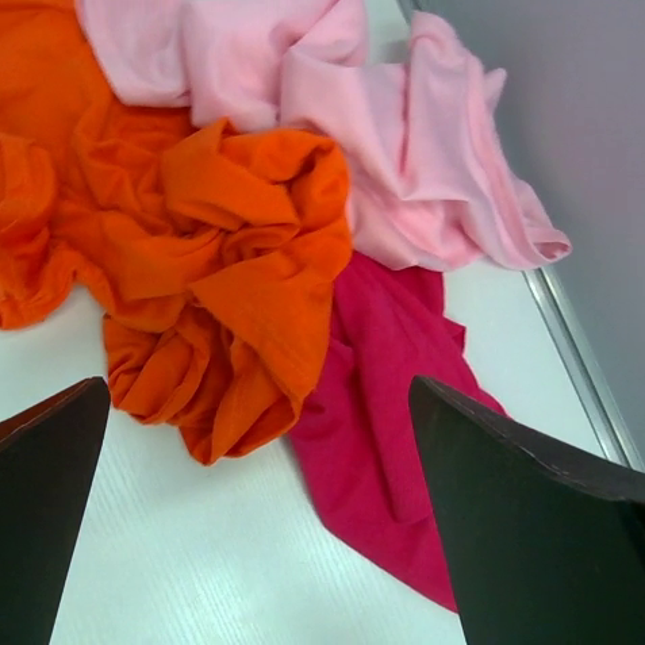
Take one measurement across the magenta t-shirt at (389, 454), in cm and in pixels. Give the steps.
Real span ≈ 21.4 cm
Endpoints: (364, 556), (435, 274)
Apparent span = sqrt((435 - 364)^2 + (556 - 274)^2) = 291 px
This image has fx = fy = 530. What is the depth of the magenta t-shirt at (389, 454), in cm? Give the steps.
Depth = focal length * real span / apparent span = 530 * 21.4 / 291 = 39.0 cm
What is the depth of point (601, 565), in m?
0.067
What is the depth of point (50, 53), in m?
0.360
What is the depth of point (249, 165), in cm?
30.8
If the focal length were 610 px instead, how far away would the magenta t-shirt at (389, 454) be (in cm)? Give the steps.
Depth = focal length * real span / apparent span = 610 * 21.4 / 291 = 44.9 cm
